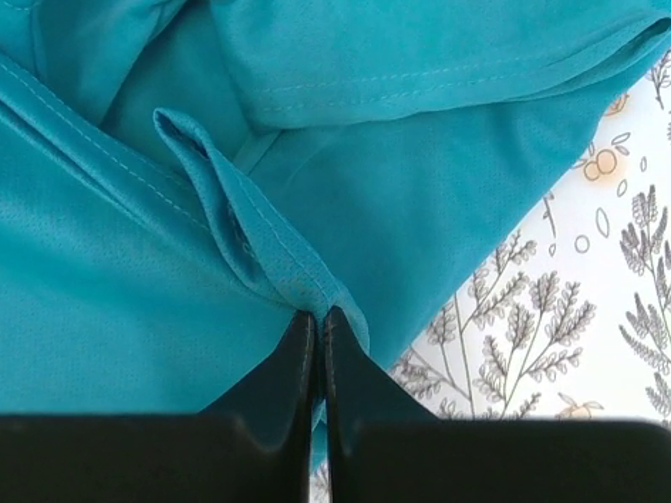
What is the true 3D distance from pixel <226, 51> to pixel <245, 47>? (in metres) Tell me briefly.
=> About 0.007 metres, straight-line.
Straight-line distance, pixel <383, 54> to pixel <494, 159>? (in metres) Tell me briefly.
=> Approximately 0.055 metres.
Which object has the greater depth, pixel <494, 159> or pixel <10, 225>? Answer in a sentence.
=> Pixel <494, 159> is deeper.
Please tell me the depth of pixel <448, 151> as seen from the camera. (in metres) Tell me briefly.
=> Maybe 0.197 metres.
